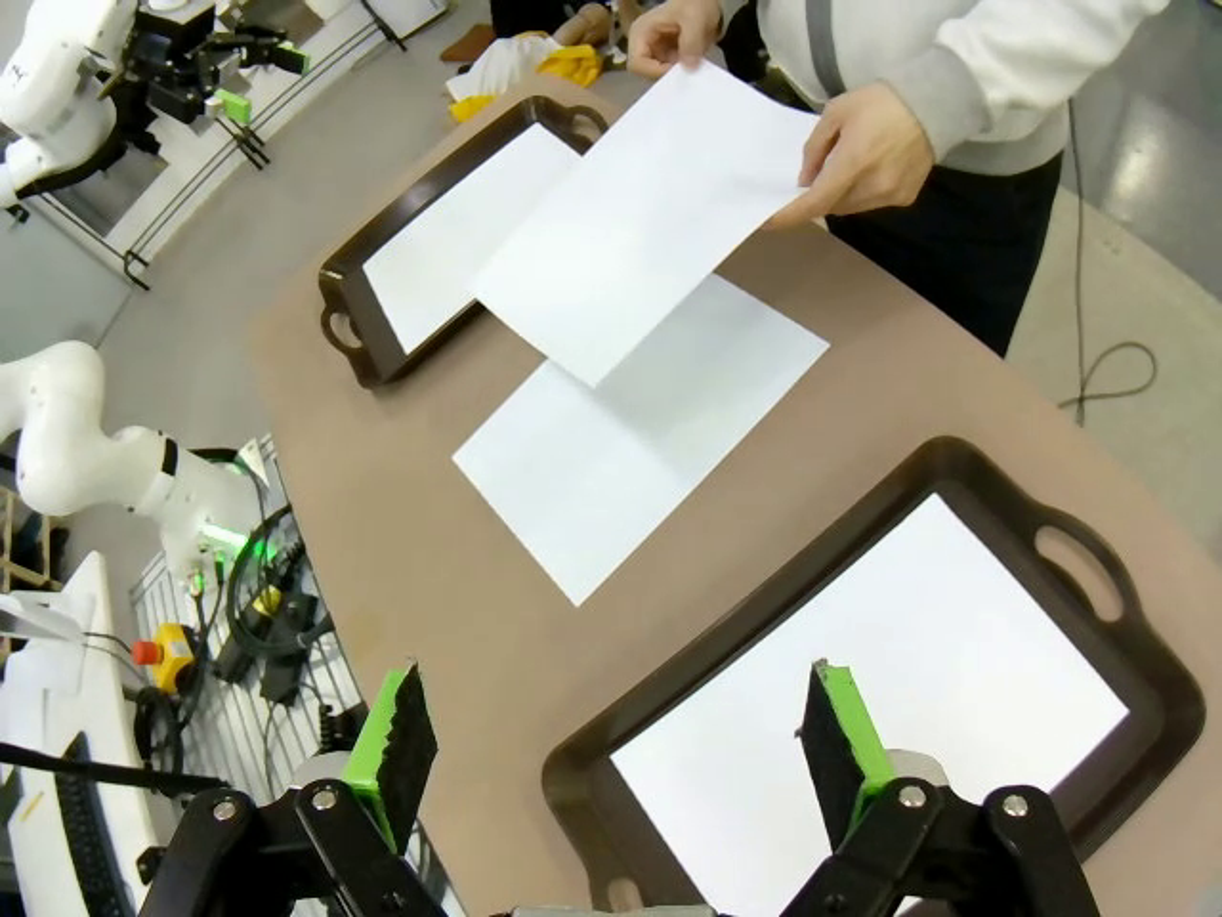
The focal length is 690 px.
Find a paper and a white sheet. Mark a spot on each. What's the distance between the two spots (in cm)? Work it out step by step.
Paper: at (583, 469), depth ≈ 58.5 cm
White sheet: at (969, 679), depth ≈ 39.7 cm
Gap in the image plane ≈ 29.5 cm
Depth gap = 58.5 − 39.7 = 18.8 cm
Distance = √(gap in the image plane² + depth gap²) = √(29.5² + 18.8²) = 35.0 cm
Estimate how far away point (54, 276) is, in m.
3.256
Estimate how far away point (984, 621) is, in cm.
40.7
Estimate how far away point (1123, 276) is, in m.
1.285
